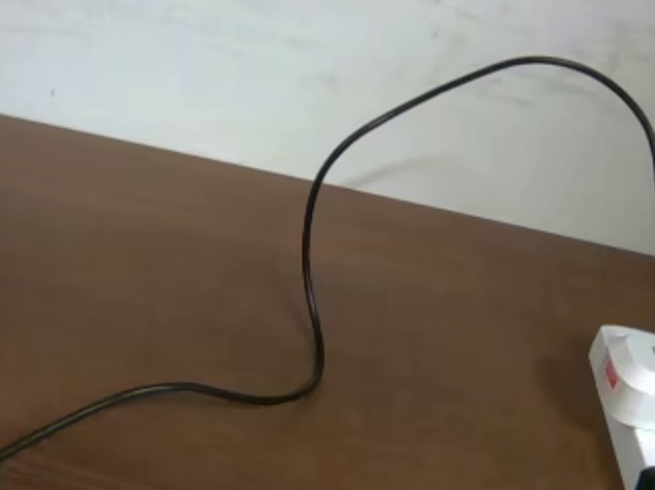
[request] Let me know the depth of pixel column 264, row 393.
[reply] Roughly 364 millimeters from the viewpoint.
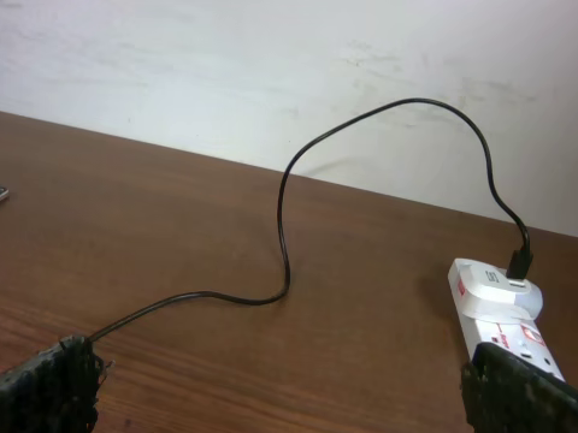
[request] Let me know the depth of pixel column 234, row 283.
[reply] Roughly 379 millimeters from the viewpoint.
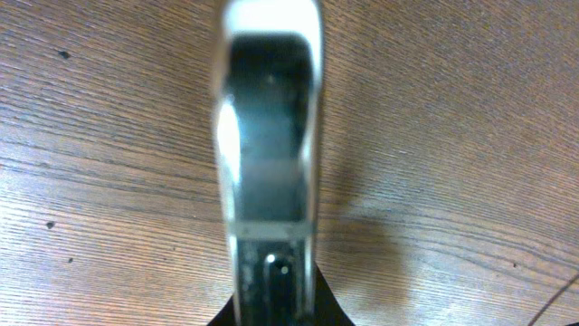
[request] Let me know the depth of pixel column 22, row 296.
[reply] Roughly 141 millimeters from the viewpoint.
